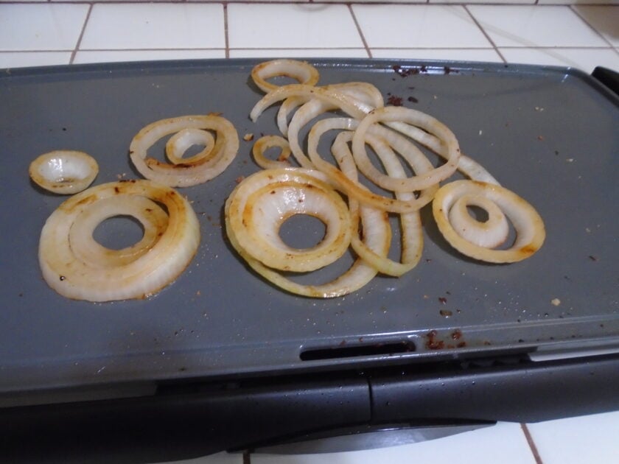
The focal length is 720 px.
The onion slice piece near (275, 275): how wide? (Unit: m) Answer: 0.086 metres
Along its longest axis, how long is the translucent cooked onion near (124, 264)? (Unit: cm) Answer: 8.4 centimetres
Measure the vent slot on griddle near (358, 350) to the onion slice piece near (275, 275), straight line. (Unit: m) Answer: 0.057 metres
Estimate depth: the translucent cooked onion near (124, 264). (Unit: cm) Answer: 36.7 centimetres
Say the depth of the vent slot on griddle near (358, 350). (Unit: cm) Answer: 35.4 centimetres
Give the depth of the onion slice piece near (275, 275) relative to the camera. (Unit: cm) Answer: 36.7 centimetres
